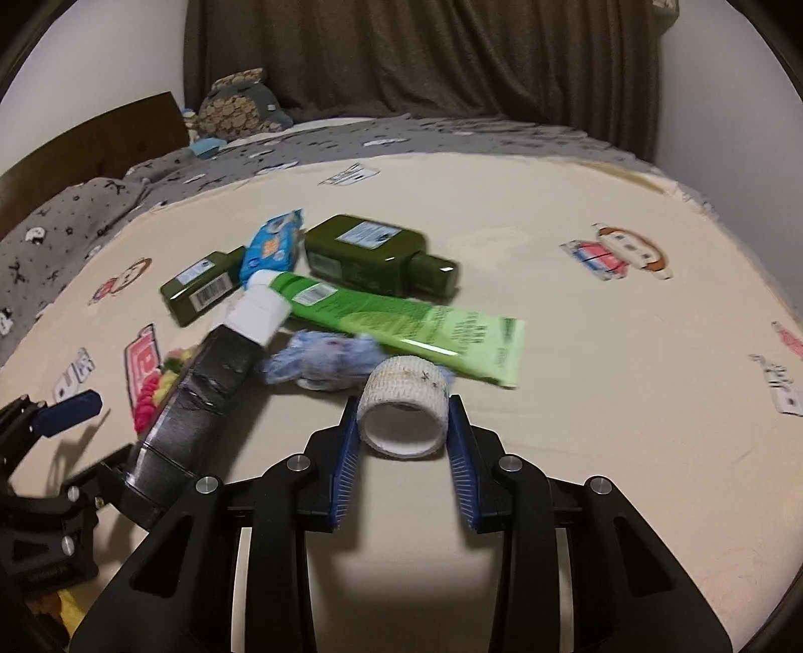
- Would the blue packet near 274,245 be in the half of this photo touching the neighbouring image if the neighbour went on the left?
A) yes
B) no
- A
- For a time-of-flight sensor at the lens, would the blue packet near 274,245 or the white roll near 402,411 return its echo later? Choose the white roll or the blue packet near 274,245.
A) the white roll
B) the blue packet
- B
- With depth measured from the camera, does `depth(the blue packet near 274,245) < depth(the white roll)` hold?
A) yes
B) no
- B
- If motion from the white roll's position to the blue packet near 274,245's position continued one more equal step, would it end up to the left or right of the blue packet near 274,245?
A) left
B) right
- A
